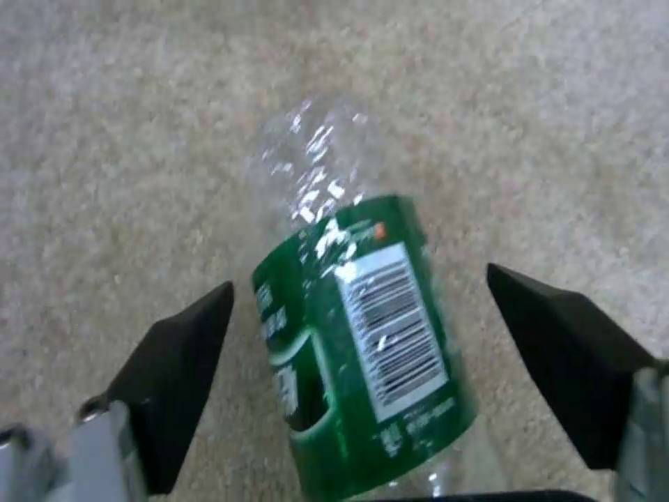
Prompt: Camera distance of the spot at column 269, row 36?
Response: Around 8.1 inches

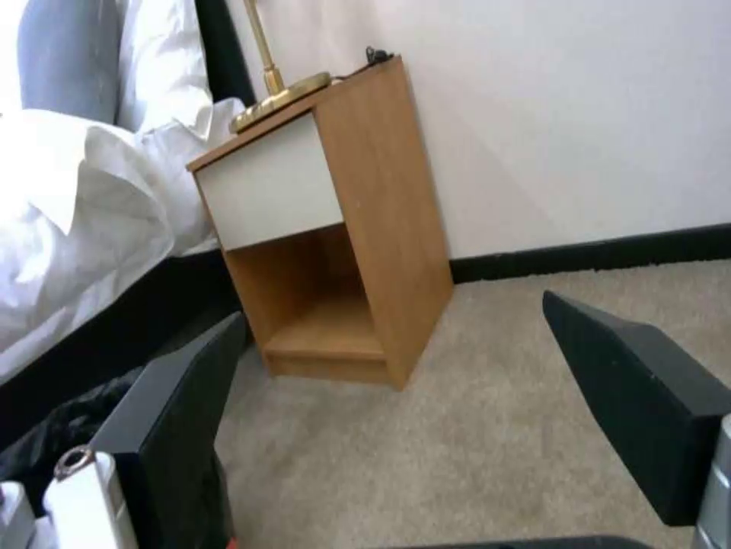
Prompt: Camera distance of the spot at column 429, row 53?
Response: Around 31.4 inches

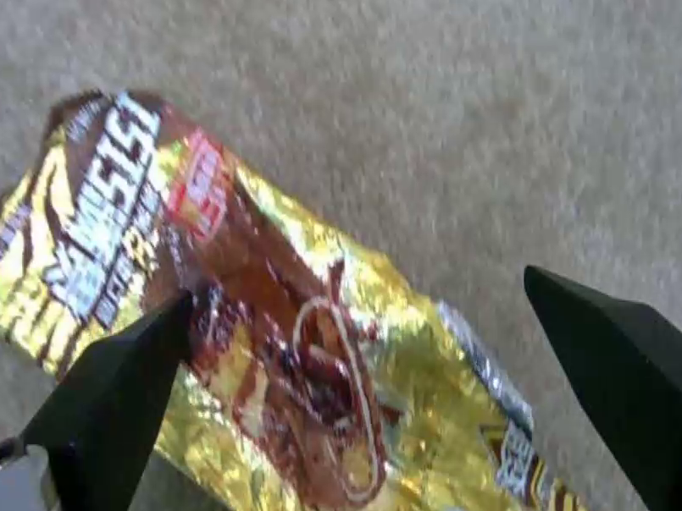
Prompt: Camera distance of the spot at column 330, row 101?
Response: Around 6.5 inches

